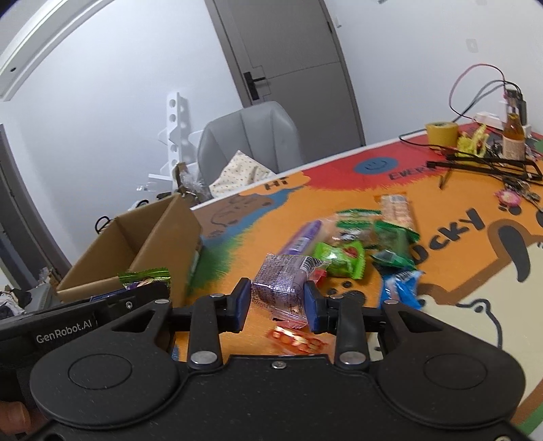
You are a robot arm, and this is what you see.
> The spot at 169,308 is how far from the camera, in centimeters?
8.6
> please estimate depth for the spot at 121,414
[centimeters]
3.2
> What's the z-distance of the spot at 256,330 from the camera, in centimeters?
24.1
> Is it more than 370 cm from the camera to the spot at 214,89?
no
